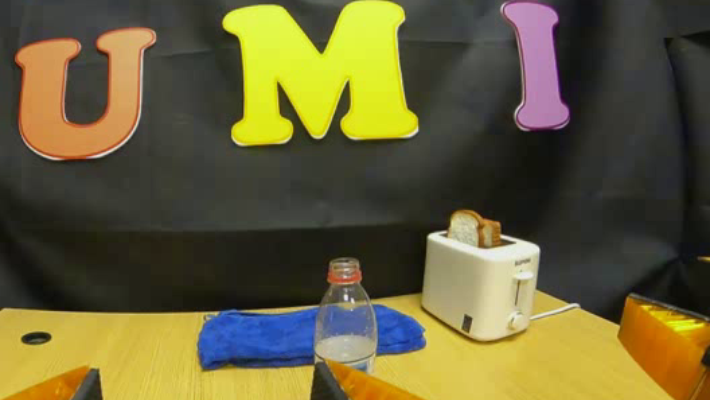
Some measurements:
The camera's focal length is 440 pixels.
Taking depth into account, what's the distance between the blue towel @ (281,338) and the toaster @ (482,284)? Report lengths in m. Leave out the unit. 0.309
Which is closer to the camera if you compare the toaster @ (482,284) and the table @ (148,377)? table
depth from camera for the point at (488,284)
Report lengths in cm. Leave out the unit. 61.0
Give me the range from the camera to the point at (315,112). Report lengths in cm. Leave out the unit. 74.2
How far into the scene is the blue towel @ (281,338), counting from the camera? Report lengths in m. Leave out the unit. 0.580
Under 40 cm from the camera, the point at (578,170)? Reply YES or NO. NO.
